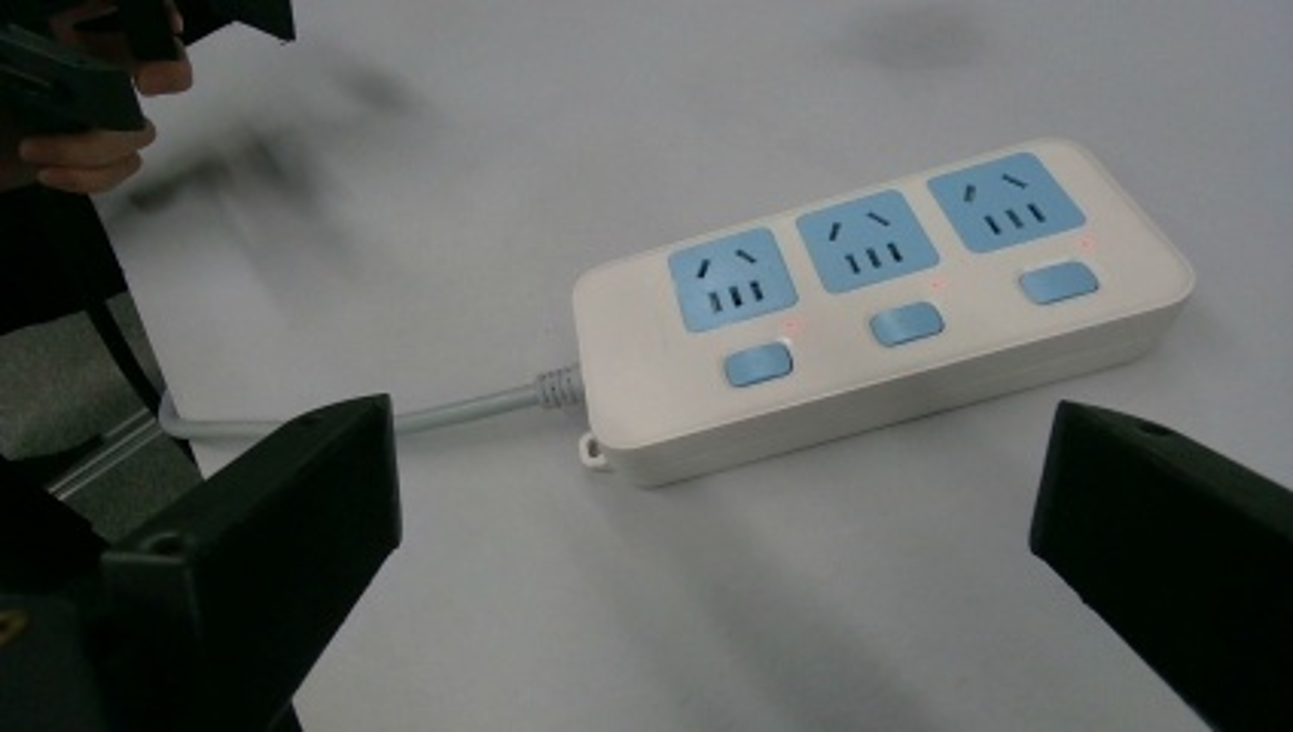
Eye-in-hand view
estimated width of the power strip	0.072 metres
